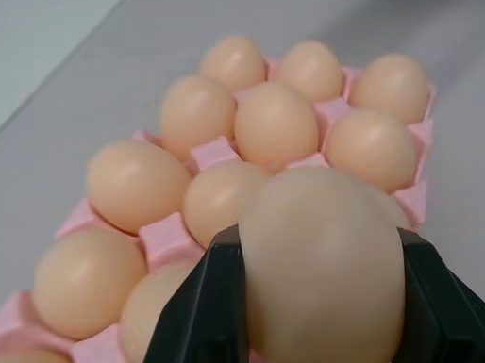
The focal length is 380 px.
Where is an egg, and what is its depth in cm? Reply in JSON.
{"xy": [88, 273], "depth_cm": 12.4}
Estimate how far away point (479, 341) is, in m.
0.062
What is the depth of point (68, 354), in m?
0.123
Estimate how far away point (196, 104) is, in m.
0.179
